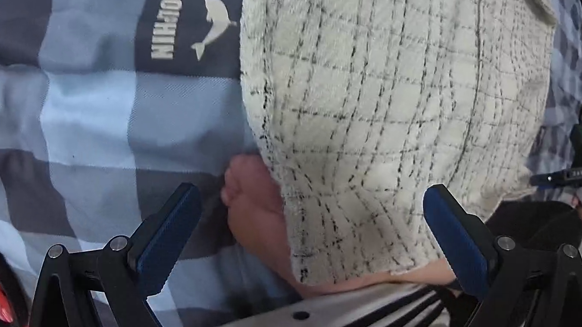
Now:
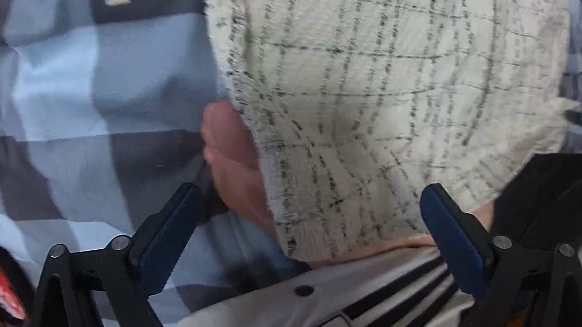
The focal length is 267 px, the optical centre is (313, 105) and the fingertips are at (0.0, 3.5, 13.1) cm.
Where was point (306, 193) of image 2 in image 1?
[317, 233]
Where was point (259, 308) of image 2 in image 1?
out of view
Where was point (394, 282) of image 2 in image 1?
[379, 310]
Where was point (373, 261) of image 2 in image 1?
[359, 293]
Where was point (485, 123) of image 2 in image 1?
[462, 176]
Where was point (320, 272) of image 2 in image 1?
[314, 301]
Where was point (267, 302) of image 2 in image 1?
[269, 324]
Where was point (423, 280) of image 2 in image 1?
[404, 309]
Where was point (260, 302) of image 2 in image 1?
[262, 324]
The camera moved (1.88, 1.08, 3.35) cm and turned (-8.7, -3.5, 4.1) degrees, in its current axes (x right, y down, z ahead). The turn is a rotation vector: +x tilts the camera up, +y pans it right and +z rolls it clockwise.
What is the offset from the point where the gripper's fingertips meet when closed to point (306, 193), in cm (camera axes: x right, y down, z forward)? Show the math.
In image 1: (317, 233)
Lens distortion: small
Without the rotation = (317, 233) rotated by (8.7, 3.5, -4.1) degrees = (340, 185)
Shift in x = 340 − 306 = 34 px
Pixels from centre = 340 − 313 = 27 px
Depth = (focal length × move right − pixels from centre × move ahead) ÷ shift = (267 × 1.88 − 27 × 3.35) ÷ 34 = (501.96 − 90.45) ÷ 34 = 411.51 ÷ 34 = 12.1 cm
Right of the camera = (x − centre x) × depth ÷ focal length = (306 − 313) × 12.1 ÷ 267 = -0.3 cm
Down from the camera = (y − centre y) × depth ÷ focal length = (193 − 105) × 12.1 ÷ 267 = 4.0 cm
Offset = (right, down, depth) − fingertips = (-0.3, 4.0, 12.1) − (0.0, 3.5, 13.1) = (-0.3, 0.5, -1.0) cm
Between the fingers? yes
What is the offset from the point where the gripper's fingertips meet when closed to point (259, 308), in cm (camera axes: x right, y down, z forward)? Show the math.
In image 1: out of view, so can't triangulate
Estimated depth ≈ 13.6 cm
Right of the camera ≈ -3.5 cm
Down from the camera ≈ 13.4 cm
Offset = (right, down, depth) − fingertips = (-3.5, 13.4, 13.6) − (0.0, 3.5, 13.1) = (-3.5, 9.9, 0.5) cm
Between the fingers? no
